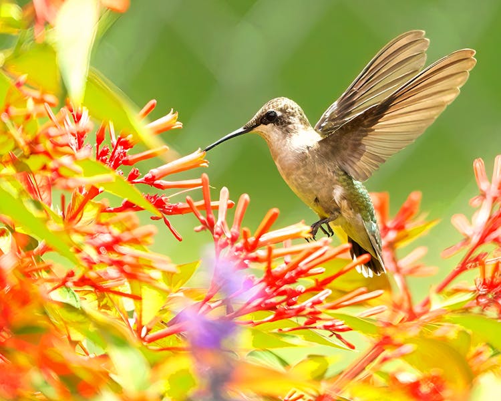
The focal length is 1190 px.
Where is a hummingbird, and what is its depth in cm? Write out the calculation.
Pixel: (359, 136)
Edges: (302, 200), (459, 50)
Apparent span = sqrt((459 - 302)**2 + (200 - 50)**2) = 217 px
Physical span ~ 4.9 cm
Distance = focal length * physical span / apparent span = 1190 * 4.9 / 217 = 26.9 cm
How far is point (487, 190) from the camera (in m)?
0.208
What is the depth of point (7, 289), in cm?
16.8
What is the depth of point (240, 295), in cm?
18.0
